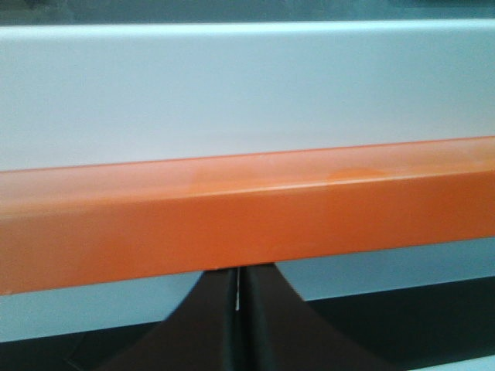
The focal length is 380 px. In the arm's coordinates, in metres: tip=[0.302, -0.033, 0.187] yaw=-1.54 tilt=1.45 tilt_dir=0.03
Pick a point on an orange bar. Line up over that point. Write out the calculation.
Orange bar: at (85, 224)
Spot straight below the gripper: (240, 263)
Error right in the picture ≈ -0.038 m
Error up in the picture ≈ -0.017 m (as if seen from straight overhead; perspective puts the point's pixel above the landing spot)
Picture right, in the arm's axes = (cos(yaw), sin(yaw)) = (cos(-1.54), sin(-1.54)) = (0.031, -1.000)
Picture up, in the arm's axes = (-sin(yaw), cos(yaw)) = (1.000, 0.031)
Move = error right * picture right + error up * picture up = -0.038 * (0.031, -1.000) + (-0.017) * (1.000, 0.031) = (-0.018, 0.037) m
Goal = tip + move = (0.302, -0.033) + (-0.018, 0.037) = (0.284, 0.004) m
Distance to move = sqrt((-0.018)^2 + 0.037^2) = 0.041 m
Lined up to begin with (within 0.02 m)? 0.041 >= 0.02, so no
